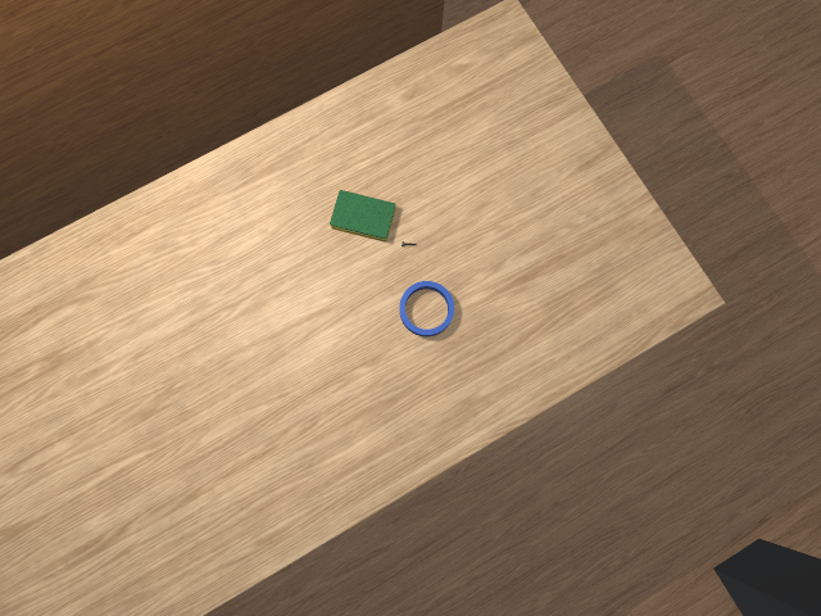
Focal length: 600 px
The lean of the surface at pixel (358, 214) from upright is 90 degrees.
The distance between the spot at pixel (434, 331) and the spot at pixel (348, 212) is 0.263 m.
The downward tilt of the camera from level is 79 degrees.
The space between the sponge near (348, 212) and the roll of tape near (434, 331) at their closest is 0.097 m.
